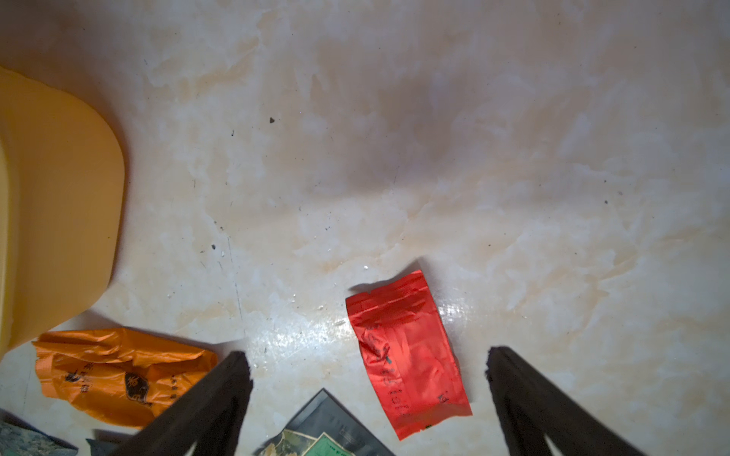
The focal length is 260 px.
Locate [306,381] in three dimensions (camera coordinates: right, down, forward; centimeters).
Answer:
(-4.4, 10.8, 19.0)

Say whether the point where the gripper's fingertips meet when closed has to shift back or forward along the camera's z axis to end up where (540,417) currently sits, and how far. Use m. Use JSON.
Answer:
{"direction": "back", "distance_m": 0.022}

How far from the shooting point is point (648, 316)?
0.163 meters

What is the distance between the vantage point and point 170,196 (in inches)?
6.94

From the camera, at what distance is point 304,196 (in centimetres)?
16.9

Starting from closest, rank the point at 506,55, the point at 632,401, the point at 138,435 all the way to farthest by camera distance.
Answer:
1. the point at 138,435
2. the point at 506,55
3. the point at 632,401

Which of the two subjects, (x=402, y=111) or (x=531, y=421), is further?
(x=402, y=111)

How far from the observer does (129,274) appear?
189mm

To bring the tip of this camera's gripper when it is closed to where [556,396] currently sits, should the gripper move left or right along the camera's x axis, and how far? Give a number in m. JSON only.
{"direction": "right", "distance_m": 0.053}

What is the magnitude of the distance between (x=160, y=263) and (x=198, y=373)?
0.079m

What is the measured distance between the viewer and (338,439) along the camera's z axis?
0.194m

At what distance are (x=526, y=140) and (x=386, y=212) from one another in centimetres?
9.3

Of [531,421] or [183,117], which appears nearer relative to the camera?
[531,421]

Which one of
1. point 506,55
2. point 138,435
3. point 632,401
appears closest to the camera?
point 138,435

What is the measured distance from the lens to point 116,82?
0.167m

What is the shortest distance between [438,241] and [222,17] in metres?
0.186

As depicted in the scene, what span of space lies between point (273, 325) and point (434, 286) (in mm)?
118

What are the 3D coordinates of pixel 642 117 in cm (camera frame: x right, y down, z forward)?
(15.9, -5.8, 14.6)

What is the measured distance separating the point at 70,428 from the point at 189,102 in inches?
11.02

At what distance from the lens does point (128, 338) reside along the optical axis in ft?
0.637

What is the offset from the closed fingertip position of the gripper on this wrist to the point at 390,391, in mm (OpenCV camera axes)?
(15, 49, 69)

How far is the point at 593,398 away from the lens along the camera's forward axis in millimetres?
173

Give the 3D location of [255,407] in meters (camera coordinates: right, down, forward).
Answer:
(-0.085, 0.131, 0.197)

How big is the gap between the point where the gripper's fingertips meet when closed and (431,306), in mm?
73

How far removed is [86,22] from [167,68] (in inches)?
2.28

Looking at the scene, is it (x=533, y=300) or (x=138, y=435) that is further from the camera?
(x=533, y=300)

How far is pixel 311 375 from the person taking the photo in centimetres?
18.9
